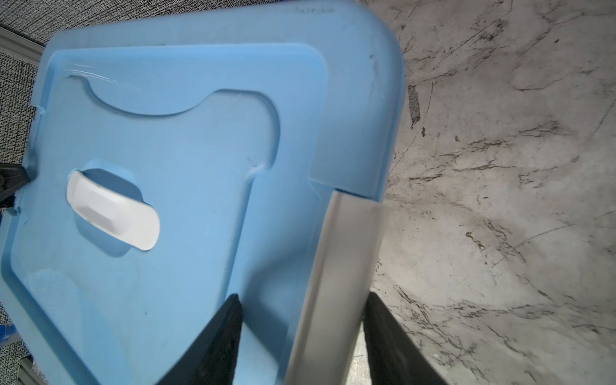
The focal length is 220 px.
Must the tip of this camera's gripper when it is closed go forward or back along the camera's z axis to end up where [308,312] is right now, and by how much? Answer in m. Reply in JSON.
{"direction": "back", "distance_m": 0.021}

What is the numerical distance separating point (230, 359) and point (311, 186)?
0.221ft

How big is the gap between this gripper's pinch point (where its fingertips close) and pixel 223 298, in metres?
0.03

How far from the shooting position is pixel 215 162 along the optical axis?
0.10 metres

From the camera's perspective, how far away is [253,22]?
0.10m

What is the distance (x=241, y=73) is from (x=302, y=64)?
0.03m

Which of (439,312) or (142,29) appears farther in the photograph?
(439,312)

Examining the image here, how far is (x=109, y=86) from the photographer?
6.02 inches

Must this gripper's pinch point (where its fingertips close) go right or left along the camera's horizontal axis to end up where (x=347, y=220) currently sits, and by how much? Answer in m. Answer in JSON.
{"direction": "right", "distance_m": 0.018}

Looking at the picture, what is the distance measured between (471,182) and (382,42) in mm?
196

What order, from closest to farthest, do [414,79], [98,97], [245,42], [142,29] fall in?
[245,42]
[142,29]
[98,97]
[414,79]

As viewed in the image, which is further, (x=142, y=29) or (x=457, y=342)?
(x=457, y=342)

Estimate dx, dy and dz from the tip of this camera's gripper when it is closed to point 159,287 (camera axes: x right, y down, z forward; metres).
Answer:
(-0.072, 0.000, 0.020)

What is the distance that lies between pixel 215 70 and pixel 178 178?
0.06 meters

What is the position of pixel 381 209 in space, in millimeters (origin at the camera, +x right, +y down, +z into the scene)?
(29, 8, 74)

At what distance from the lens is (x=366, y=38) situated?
0.248ft

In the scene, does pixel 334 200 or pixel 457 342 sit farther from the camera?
pixel 457 342

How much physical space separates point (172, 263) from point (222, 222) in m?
0.04

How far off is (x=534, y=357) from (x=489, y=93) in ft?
0.72

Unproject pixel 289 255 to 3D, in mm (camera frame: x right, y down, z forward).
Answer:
(-4, 26, 84)

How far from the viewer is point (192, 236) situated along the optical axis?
107 mm

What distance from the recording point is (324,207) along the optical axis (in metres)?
0.08

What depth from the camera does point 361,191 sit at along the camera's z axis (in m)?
0.07

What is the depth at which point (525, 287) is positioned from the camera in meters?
0.19

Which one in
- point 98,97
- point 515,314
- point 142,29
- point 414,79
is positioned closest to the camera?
point 142,29

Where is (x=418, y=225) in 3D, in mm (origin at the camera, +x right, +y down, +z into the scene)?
(123, 39, 221)

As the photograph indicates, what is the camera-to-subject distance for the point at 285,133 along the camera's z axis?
3.55 inches
